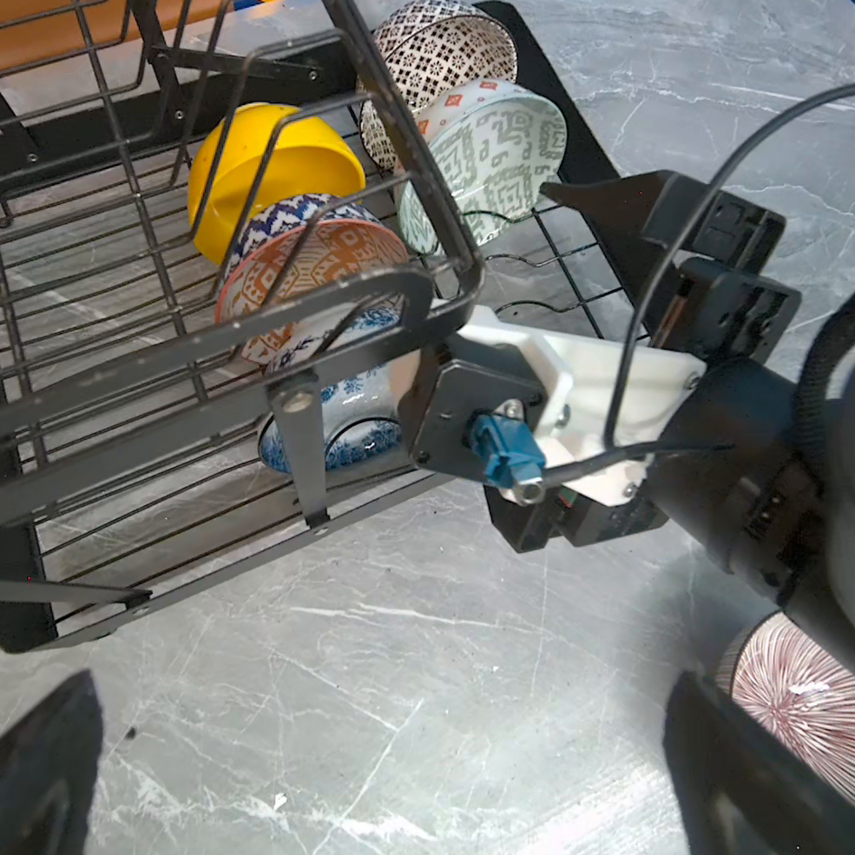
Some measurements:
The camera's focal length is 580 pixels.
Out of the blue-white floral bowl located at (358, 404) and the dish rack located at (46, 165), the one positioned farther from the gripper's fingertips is the dish rack.
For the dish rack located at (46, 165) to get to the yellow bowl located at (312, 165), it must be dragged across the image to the right.
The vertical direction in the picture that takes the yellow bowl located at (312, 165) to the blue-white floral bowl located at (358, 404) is down.
